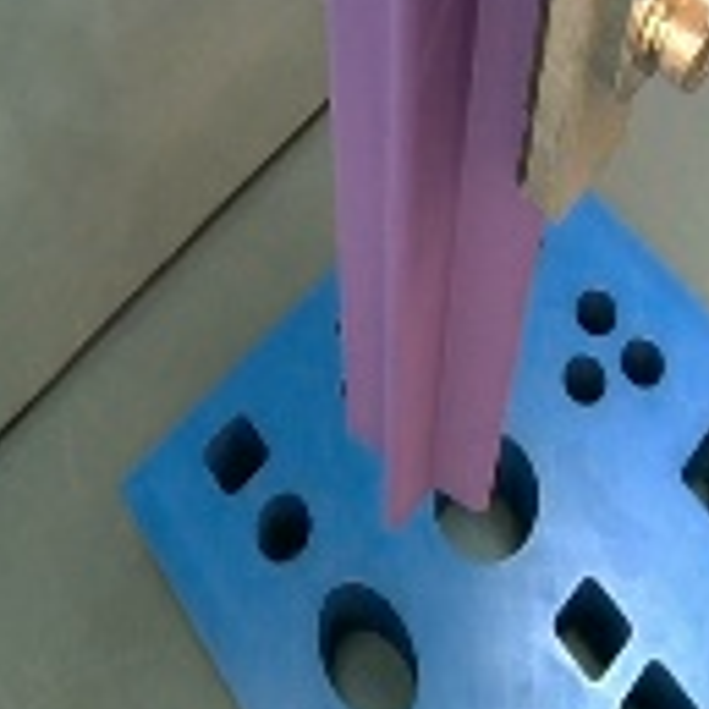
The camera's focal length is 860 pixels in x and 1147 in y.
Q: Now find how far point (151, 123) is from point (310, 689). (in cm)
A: approx. 23.3 centimetres
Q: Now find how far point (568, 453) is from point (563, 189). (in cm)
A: approx. 23.5 centimetres
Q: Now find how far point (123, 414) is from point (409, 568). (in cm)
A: approx. 17.1 centimetres
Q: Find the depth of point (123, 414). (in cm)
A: approx. 44.1 centimetres
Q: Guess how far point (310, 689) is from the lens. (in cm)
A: approx. 33.4 centimetres
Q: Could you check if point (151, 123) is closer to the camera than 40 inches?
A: yes
